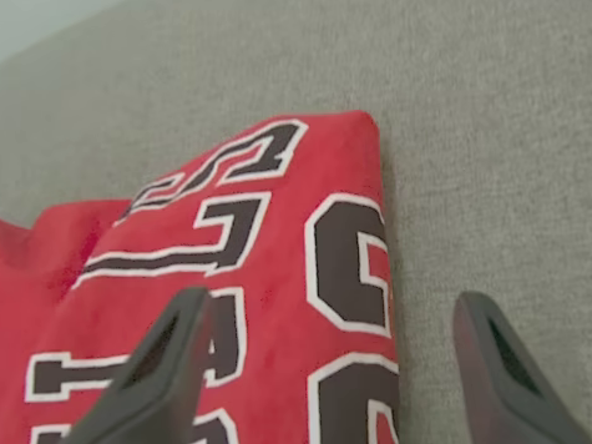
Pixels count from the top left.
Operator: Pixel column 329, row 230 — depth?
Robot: 17 centimeters or so.
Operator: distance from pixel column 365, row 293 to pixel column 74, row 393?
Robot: Straight line: 8 centimeters.
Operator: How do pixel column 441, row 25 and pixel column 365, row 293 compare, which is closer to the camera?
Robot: Pixel column 365, row 293 sits closer.
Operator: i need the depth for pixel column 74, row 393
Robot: Close to 17 centimeters.
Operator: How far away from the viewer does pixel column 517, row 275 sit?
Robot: It's about 17 centimeters away.
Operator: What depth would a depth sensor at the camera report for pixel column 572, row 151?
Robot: It's 18 centimeters away.
